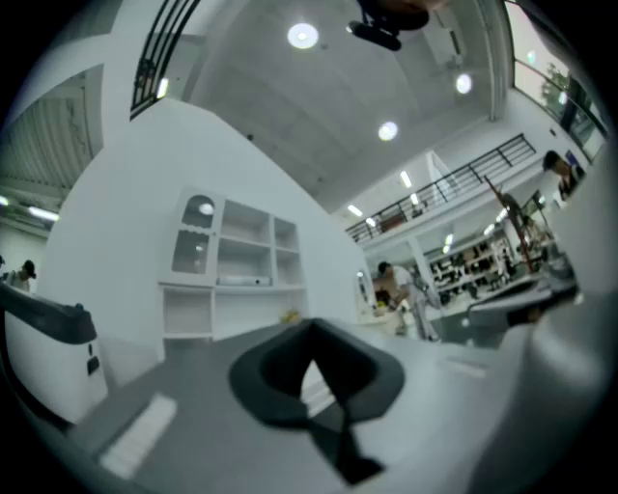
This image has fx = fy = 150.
How far apart are the arched door at (196, 235) and the surface at (227, 185) in real space, point to point?
Answer:
81 centimeters
Compute the depth of the arched door at (196, 235) in camera coordinates.
Answer:
71 centimeters
Is the surface at (395, 245) in excess of 600 centimeters from the lens? (Y/N)
Answer:
N
Please report the distance between the lens and the surface at (409, 297).
Answer:
200 centimeters
Tell me the distance from the viewpoint to the surface at (329, 283).
Answer:
180 centimeters
Less than 300 centimeters from the camera: is that where the surface at (400, 178) is? (Y/N)
Answer:
N
Camera-to-surface at (315, 242) range?
Answer:
194 centimeters
